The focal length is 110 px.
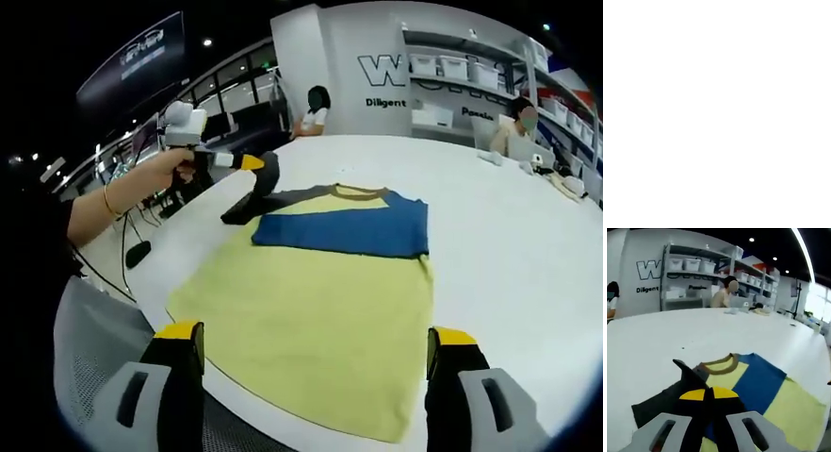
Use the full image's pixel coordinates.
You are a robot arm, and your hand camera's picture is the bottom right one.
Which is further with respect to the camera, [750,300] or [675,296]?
[675,296]

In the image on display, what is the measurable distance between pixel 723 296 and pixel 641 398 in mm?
1723

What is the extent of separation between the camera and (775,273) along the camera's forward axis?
154.00 inches

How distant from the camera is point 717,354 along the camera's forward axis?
0.378 m

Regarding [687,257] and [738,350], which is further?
[687,257]

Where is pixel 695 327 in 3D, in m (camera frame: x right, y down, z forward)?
(-0.129, -0.068, 0.563)

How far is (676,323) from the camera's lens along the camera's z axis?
1.936ft

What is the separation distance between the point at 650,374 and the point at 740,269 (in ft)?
12.396

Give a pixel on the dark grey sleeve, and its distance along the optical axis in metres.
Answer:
[660,401], 0.175 metres

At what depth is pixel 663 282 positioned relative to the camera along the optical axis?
1.454 metres

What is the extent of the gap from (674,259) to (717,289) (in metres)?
1.172

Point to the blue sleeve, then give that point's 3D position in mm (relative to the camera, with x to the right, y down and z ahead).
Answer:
(758, 382), at (114, 119, 274)

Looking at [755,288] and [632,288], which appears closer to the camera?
[632,288]

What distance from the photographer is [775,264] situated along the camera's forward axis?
372.2cm

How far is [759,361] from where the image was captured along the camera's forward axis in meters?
0.361

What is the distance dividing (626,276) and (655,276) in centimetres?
70.8

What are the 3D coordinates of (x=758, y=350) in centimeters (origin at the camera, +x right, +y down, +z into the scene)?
(17.3, 4.6, 44.2)

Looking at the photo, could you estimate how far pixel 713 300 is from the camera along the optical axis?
1.732m

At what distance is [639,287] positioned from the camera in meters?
1.599
